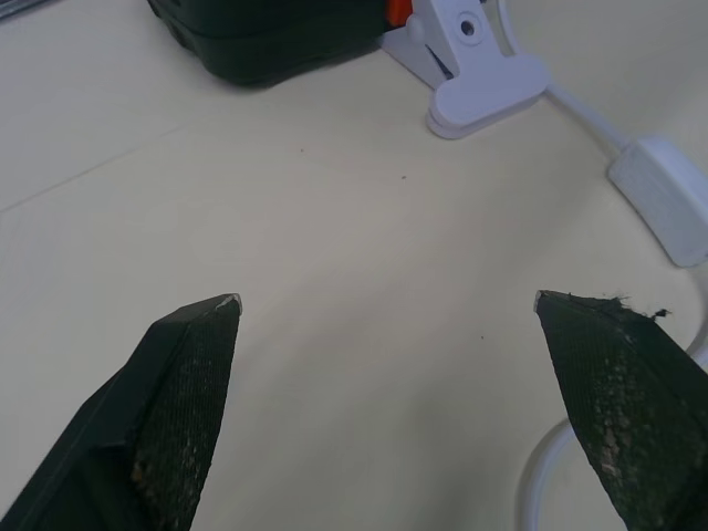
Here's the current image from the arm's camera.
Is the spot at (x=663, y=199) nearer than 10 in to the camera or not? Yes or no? yes
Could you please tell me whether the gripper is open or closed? The gripper is open.
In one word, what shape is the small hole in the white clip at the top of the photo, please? Round
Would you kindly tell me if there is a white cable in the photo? Yes, there is a white cable on the right side of the photo.
